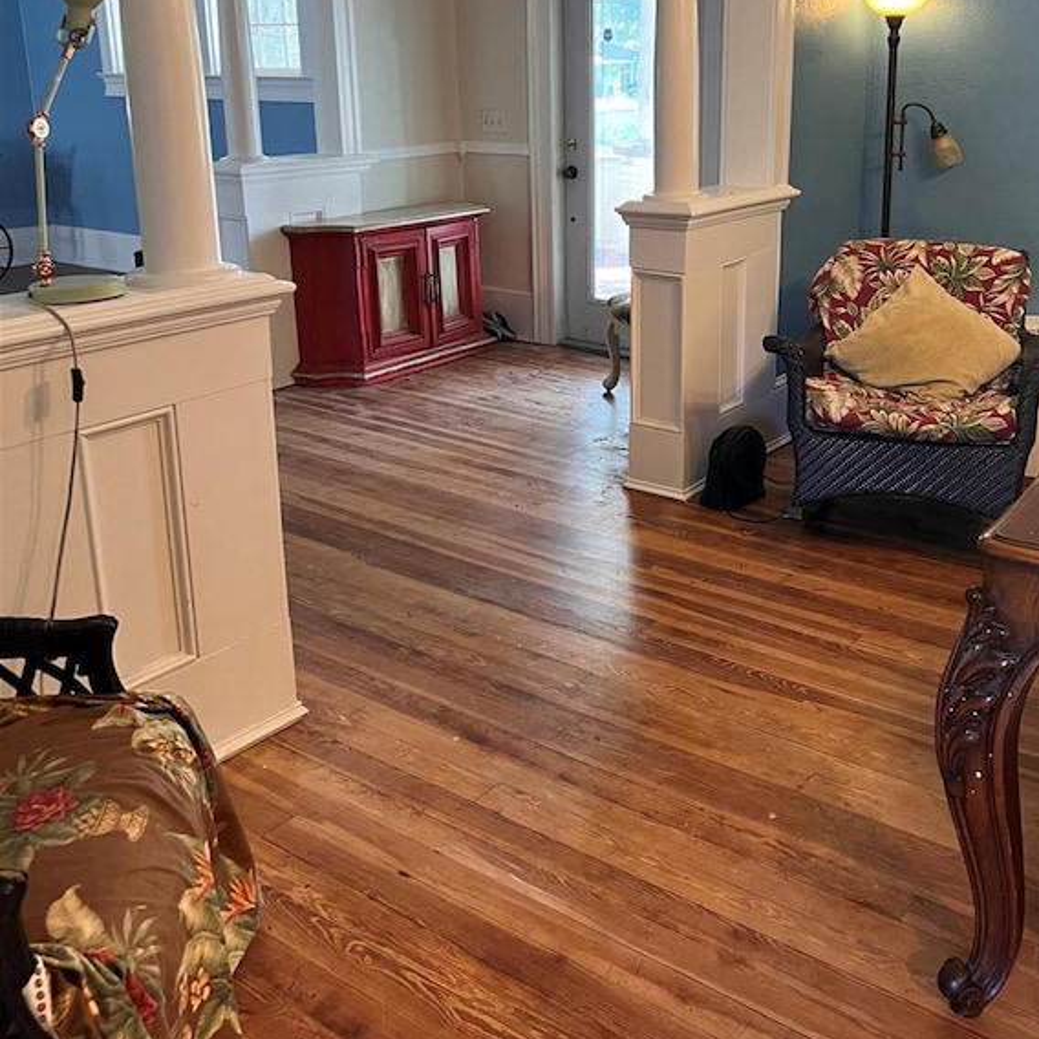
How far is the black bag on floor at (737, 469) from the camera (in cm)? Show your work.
Endpoints: (733, 426), (733, 513)
Actual size ≈ 29.7 cm
Size in pixels = 513 - 426 = 87 px
Focal length ≈ 1160 px
Distance = focal length × actual size / size in pixels = 1160 × 29.7 / 87 = 396.0 cm
